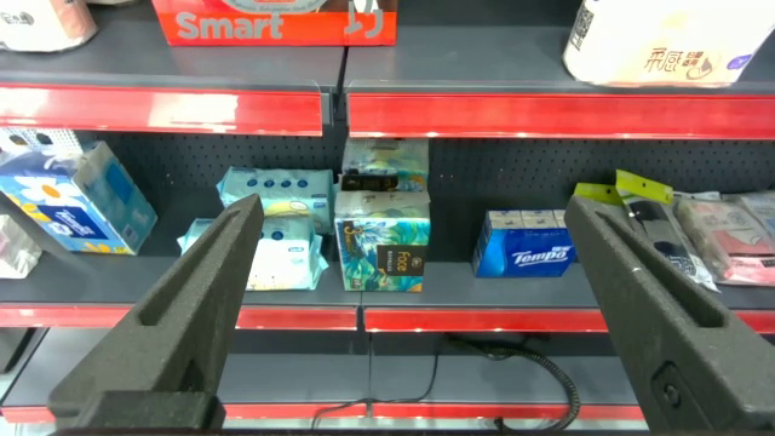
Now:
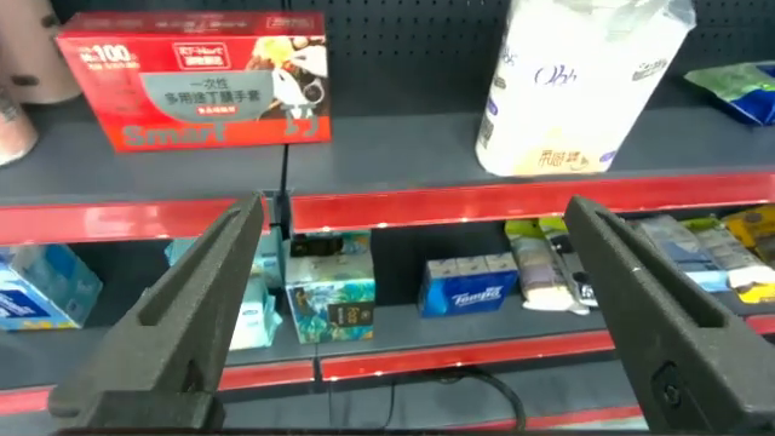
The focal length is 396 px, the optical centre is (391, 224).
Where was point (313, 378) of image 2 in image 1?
[355, 327]
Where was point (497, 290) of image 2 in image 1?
[564, 250]
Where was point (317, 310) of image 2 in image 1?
[366, 251]
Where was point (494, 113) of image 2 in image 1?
[595, 0]
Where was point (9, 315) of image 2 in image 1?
[72, 234]
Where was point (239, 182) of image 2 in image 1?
[293, 76]
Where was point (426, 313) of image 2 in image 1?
[482, 270]
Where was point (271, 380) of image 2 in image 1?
[313, 324]
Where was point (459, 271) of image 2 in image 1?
[524, 224]
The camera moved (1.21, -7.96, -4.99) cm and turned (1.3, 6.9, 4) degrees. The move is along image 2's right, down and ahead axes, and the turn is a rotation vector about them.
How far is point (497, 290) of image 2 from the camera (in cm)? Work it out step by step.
In image 1: (564, 250)
Lens distortion: small
Without the rotation = (564, 250) rotated by (-1.3, -6.9, -4) degrees = (512, 248)
Parallax in y = 248 - 290 = -42 px
Pixels from centre = 248 - 224 = 24 px
Depth = (focal length · move down - pixels from centre · move ahead) / parallax = (396 · (-7.96) - 24 · (-4.99)) / (-42) = (-3152.16 - (-119.76)) / (-42) = -3032.4 / (-42) = 72.2 cm
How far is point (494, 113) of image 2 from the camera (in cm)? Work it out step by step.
In image 1: (595, 0)
Lens distortion: small
Without the rotation = (595, 0) rotated by (-1.3, -6.9, -4) degrees = (521, 11)
Parallax in y = 11 - 113 = -102 px
Pixels from centre = 11 - 224 = -213 px
Depth = (focal length · move down - pixels from centre · move ahead) / parallax = (396 · (-7.96) - (-213) · (-4.99)) / (-102) = (-3152.16 - 1062.87) / (-102) = -4215.03 / (-102) = 41.3 cm
